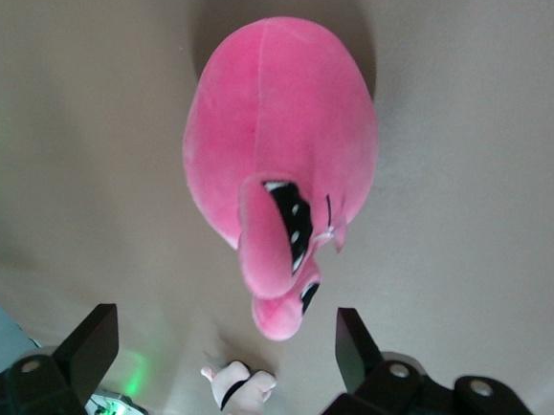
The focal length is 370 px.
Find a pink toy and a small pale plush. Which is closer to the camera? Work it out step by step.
Pink toy: pixel (280, 137), depth: about 20.6 cm
Small pale plush: pixel (240, 393), depth: about 67.0 cm
Comparison: 20.6 < 67.0
Closer to the camera: pink toy
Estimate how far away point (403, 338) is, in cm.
51.2
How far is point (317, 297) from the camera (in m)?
0.51
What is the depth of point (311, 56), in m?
0.23
